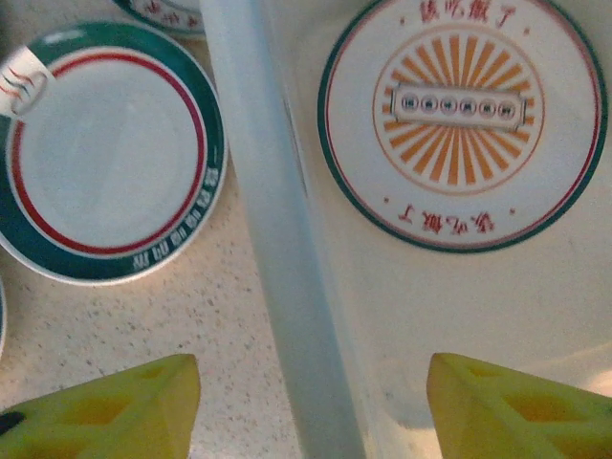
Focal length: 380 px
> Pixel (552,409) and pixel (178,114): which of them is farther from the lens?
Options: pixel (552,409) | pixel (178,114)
pixel (178,114)
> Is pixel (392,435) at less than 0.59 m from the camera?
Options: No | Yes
Yes
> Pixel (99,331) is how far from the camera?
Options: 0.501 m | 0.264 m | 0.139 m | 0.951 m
0.264 m
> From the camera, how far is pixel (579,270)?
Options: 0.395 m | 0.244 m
0.244 m
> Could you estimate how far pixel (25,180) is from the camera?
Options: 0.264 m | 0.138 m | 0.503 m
0.264 m
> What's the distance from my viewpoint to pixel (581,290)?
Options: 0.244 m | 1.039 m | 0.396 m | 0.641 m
0.244 m
